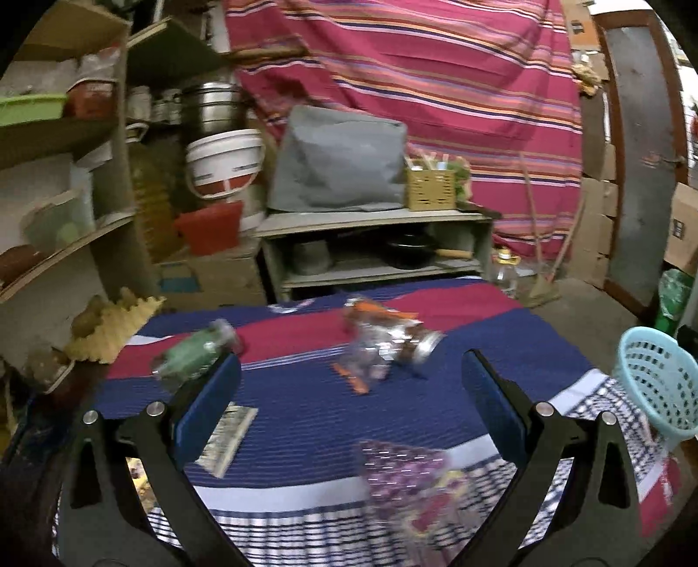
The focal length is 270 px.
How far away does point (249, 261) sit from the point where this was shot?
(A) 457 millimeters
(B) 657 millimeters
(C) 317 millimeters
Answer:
B
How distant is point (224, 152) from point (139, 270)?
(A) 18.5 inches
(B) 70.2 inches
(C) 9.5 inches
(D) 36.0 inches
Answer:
A
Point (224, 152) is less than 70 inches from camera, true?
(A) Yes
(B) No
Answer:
A
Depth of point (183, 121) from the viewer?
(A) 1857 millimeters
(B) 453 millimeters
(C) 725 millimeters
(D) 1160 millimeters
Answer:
C
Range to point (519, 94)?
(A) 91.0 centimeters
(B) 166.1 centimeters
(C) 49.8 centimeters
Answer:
A
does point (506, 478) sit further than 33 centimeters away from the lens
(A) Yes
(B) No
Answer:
B
